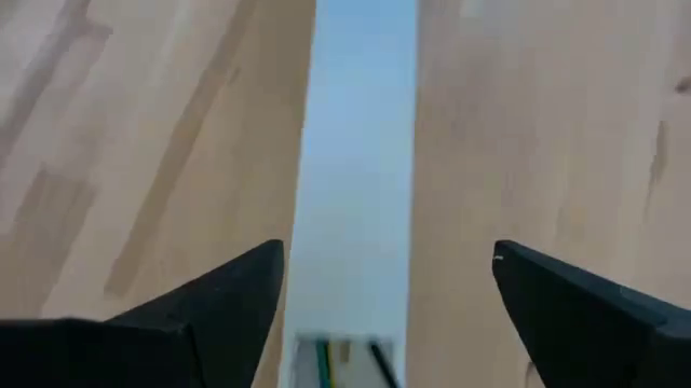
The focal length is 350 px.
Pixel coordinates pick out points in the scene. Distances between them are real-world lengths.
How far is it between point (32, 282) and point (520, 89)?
0.308 m

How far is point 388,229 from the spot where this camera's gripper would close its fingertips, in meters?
0.039

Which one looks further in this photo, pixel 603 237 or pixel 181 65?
pixel 181 65

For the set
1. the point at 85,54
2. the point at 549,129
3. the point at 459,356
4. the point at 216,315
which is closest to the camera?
the point at 216,315

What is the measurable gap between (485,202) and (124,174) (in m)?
0.214

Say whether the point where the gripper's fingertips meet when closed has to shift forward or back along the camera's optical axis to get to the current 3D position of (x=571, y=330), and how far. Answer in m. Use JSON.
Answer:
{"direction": "back", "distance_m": 0.039}

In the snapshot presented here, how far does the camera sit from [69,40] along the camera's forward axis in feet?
0.762

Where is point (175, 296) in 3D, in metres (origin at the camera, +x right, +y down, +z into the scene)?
(-0.034, 0.020, 0.069)

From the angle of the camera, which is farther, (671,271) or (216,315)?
(671,271)

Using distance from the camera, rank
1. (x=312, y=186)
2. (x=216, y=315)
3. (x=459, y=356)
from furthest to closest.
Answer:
1. (x=459, y=356)
2. (x=312, y=186)
3. (x=216, y=315)

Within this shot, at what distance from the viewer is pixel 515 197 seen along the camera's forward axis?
7.79 inches

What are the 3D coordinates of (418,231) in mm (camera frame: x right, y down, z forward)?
(39, 19, 196)

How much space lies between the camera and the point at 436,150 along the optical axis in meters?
0.206

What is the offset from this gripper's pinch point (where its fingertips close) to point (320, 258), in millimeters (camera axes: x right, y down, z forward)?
(-22, 6, 36)

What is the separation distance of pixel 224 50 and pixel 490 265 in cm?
21.0

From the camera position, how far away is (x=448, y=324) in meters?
0.185

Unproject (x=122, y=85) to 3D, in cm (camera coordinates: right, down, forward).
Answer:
(-14.6, -7.3, 22.4)

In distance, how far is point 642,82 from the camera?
209mm

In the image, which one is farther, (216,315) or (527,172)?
(527,172)

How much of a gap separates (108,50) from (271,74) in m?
0.113

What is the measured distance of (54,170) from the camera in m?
0.213

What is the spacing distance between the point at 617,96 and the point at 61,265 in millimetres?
343

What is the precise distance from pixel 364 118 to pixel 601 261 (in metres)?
0.152

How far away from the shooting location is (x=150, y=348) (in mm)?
50

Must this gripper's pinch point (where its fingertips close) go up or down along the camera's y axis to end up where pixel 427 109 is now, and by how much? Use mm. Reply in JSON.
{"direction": "up", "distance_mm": 73}

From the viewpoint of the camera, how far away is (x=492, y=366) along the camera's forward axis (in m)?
0.179

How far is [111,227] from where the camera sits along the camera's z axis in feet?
0.667
